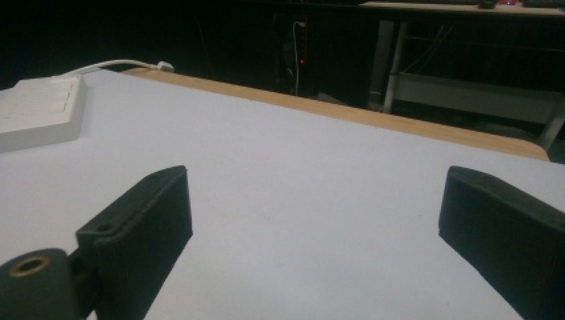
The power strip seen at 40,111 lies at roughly 0.361 m from the camera.
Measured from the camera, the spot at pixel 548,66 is 1.492 m away.
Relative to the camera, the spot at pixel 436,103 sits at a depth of 1.592 m.
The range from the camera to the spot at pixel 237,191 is 0.264 m.
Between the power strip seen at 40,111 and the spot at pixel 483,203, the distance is 0.462 m.
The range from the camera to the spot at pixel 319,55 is 1.967 m.
